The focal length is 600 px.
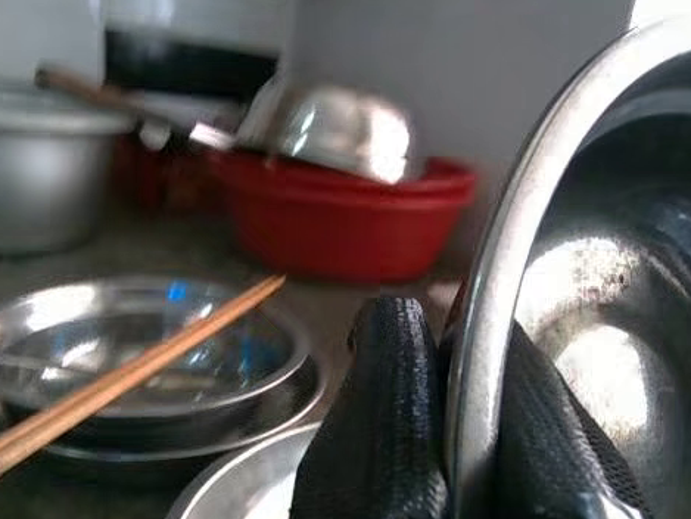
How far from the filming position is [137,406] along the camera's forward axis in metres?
0.241

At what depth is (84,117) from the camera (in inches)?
20.16

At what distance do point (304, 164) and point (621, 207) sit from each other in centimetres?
43.7

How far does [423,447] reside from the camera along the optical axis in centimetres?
6.0

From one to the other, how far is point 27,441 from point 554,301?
174 millimetres

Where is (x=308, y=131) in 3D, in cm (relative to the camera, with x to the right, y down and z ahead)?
(-3.3, -12.1, 57.0)

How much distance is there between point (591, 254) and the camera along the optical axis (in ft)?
0.433

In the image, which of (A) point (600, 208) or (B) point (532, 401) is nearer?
(B) point (532, 401)

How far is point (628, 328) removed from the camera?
13.8cm

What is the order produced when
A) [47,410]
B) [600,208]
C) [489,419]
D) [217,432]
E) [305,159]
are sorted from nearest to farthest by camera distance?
[489,419]
[600,208]
[47,410]
[217,432]
[305,159]

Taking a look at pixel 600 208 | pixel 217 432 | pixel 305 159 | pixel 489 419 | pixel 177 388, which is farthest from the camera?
pixel 305 159

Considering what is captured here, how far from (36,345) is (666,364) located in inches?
11.57

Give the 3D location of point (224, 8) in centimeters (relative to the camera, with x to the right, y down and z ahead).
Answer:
(-18.3, -38.5, 93.1)

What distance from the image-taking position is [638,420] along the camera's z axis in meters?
0.137

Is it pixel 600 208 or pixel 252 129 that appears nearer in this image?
pixel 600 208

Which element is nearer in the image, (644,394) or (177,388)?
(644,394)

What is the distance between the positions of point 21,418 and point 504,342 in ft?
0.826

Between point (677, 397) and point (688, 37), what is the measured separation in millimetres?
95

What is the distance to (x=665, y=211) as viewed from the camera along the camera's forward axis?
0.446 ft

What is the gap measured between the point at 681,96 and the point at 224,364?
0.261 metres

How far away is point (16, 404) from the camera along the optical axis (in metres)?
0.254

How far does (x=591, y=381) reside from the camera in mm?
132

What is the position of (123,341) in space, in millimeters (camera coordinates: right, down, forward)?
(-123, 45, 340)
